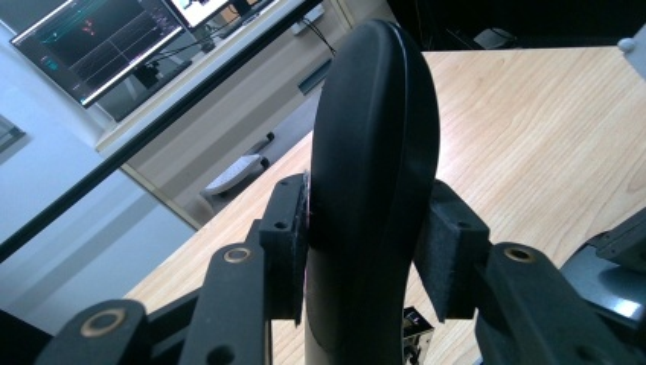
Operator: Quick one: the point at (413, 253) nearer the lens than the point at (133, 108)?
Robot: yep
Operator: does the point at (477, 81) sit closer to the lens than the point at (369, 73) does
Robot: nope
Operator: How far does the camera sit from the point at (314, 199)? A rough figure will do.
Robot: about 10 cm
